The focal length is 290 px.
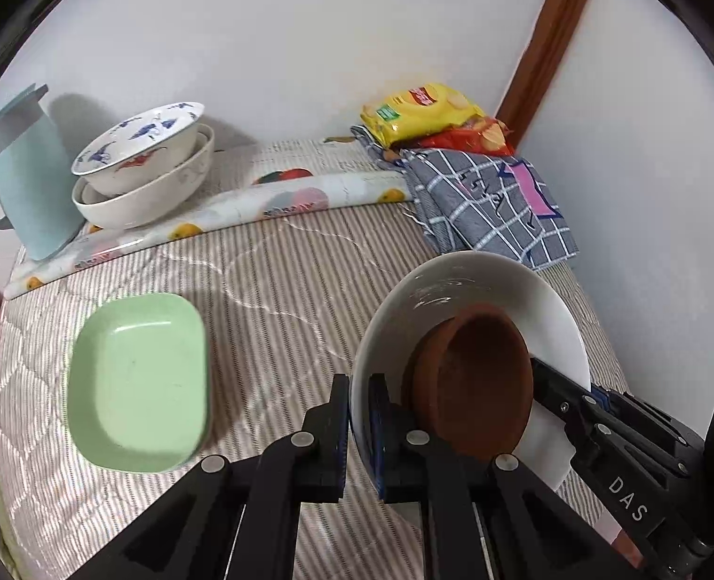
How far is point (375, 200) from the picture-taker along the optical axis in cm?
34.6

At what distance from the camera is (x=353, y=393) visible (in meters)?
0.095

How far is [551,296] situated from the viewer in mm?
121

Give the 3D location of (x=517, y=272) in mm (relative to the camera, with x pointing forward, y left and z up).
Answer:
(125, -77, 9)

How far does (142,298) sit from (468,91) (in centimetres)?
63.0

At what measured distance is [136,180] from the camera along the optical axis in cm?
21.6

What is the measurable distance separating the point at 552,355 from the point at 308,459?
0.133 meters

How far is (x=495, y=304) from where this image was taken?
0.461ft

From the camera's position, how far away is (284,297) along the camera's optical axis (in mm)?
266

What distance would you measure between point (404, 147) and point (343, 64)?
172mm

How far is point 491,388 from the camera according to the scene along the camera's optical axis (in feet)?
0.405

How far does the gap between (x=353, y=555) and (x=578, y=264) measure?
62.3 cm

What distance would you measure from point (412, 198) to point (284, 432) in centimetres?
31.0

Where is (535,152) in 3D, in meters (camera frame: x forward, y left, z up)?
(0.501, -0.394, 0.314)

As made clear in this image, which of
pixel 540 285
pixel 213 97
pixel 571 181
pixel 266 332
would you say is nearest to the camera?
pixel 540 285

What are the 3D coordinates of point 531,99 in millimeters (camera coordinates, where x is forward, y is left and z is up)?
(438, -372, 418)

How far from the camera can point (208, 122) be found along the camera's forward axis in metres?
0.345

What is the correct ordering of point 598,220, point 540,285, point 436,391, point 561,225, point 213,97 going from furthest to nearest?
point 598,220
point 561,225
point 213,97
point 540,285
point 436,391

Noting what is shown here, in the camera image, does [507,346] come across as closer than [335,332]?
Yes

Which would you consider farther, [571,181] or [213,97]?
[571,181]

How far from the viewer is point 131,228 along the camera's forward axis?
252mm

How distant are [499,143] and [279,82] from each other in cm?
34.1

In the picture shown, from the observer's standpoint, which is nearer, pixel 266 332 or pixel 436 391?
pixel 436 391
